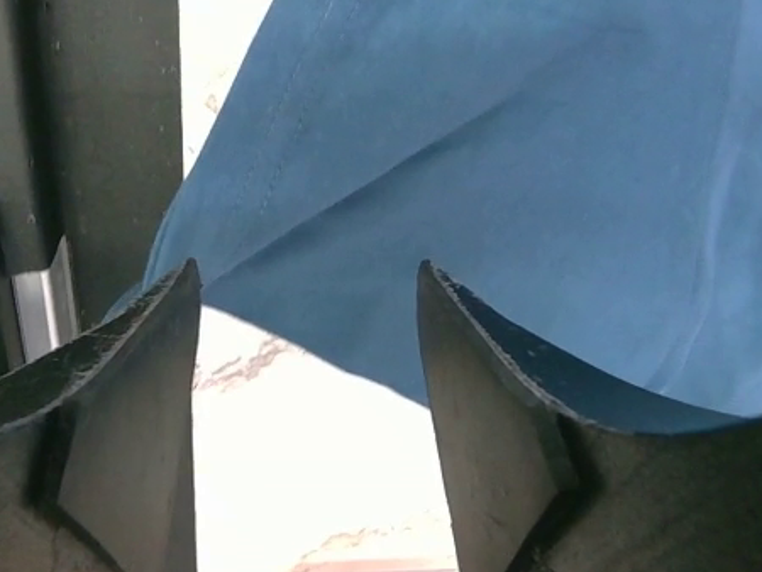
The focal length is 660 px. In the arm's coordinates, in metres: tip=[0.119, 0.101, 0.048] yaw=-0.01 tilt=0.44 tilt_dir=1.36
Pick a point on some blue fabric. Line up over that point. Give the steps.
Blue fabric: at (552, 63)
Going straight down, the gripper lands at: (297, 230)
Offset right in the image ~ 0.067 m
Offset up in the image ~ 0.040 m
Image right, in the arm's axes = (cos(yaw), sin(yaw)) = (cos(-0.01), sin(-0.01)) = (1.000, -0.010)
Image up, in the arm's axes = (-sin(yaw), cos(yaw)) = (0.010, 1.000)
Move = offset right * image right + offset up * image up = 0.067 * (1.000, -0.010) + 0.040 * (0.010, 1.000) = (0.067, 0.039) m
Target = tip + move = (0.119, 0.101) + (0.067, 0.039) = (0.186, 0.140) m
Distance to move = sqrt(0.067**2 + 0.039**2) = 0.078 m
Lined up to begin with (within 0.02 m)? 0.078 >= 0.02, so no
